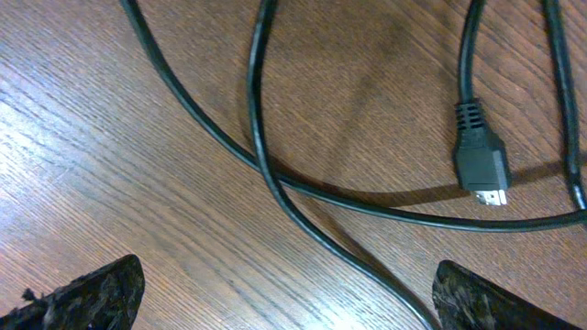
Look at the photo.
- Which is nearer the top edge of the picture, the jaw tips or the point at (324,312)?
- the jaw tips
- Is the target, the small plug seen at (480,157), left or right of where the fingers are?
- right
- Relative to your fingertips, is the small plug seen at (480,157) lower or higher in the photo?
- higher
